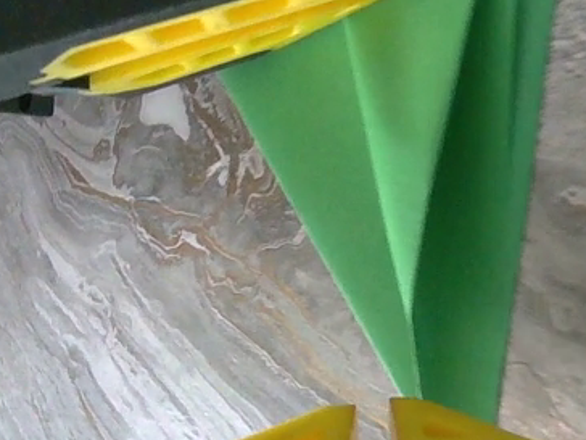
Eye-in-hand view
1. The spot at pixel (317, 415) and the spot at pixel (292, 242): distance? [centimeters] Leave out the unit.
6.4
2. How far into the scene is the spot at pixel (496, 398), counting from the camera? [centimeters] Leave out the unit.
11.3
3. depth of the spot at pixel (292, 242) relative to the spot at pixel (317, 415), how much more
[centimeters] Leave out the unit.
6.0
4. The spot at pixel (335, 178) vs the spot at pixel (137, 186): is the first one farther from the camera?
nope
5. Compute the norm of the vector from the spot at pixel (496, 398) to the spot at pixel (375, 224). [centimeters] Leave out the unit.
4.0
6. How far is the spot at pixel (429, 356) from me, looking through this camera? [centimeters] Leave out the unit.
11.9
7. Give the 3D distance separating the spot at pixel (429, 356) and the spot at pixel (137, 186). [centimeters] Leave out the unit.
10.2
